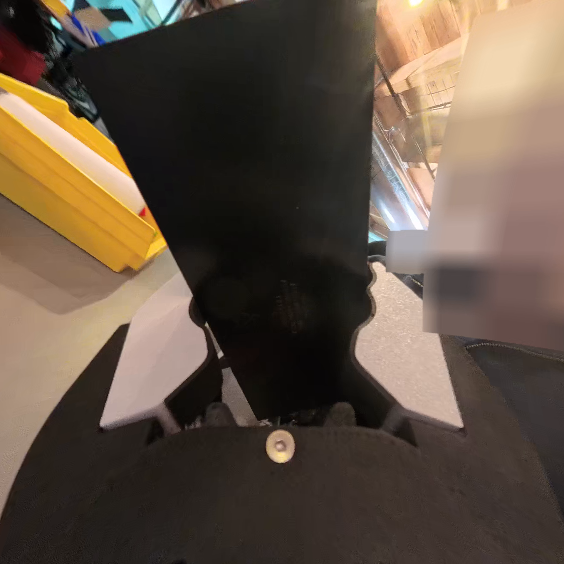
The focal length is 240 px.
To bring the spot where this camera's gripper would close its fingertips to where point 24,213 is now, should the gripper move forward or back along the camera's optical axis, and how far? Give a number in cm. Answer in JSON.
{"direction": "forward", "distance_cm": 17.8}

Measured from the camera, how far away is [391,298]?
0.096 meters

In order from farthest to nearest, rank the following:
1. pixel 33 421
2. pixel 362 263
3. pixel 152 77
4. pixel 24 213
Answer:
pixel 24 213 → pixel 33 421 → pixel 362 263 → pixel 152 77

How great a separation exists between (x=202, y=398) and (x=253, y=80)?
0.088 m

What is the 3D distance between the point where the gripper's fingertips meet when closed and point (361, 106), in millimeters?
89

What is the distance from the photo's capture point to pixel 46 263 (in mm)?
292

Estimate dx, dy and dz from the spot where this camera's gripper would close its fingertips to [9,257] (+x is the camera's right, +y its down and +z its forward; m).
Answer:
(-0.303, -0.017, 0.120)

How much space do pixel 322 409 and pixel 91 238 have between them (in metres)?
0.402

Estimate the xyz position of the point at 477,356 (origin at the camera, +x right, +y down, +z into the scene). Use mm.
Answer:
(237, 90, 287)

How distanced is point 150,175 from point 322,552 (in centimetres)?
9.2

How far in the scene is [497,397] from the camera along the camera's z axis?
62 millimetres

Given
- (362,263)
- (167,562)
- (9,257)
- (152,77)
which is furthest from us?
(9,257)

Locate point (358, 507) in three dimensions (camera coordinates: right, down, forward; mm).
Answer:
(13, 39, 41)

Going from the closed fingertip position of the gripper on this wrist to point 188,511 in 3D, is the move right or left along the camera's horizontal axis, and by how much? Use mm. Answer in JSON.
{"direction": "left", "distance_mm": 16}

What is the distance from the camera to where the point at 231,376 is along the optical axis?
40.6 centimetres

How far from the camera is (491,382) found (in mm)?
259

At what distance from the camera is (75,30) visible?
2.207 meters

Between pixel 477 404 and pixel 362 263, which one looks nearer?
pixel 477 404

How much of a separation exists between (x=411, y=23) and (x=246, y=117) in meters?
4.237

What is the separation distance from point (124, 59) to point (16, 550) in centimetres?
9.9

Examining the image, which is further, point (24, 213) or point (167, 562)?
point (24, 213)

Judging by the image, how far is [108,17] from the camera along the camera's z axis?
2.411 m

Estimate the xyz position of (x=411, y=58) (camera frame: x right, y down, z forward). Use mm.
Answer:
(1675, -2890, 3057)

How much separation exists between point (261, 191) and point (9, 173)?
0.423m

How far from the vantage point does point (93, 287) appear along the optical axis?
319 millimetres

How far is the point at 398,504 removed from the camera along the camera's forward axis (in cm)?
4.1

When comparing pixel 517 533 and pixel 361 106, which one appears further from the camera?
pixel 361 106
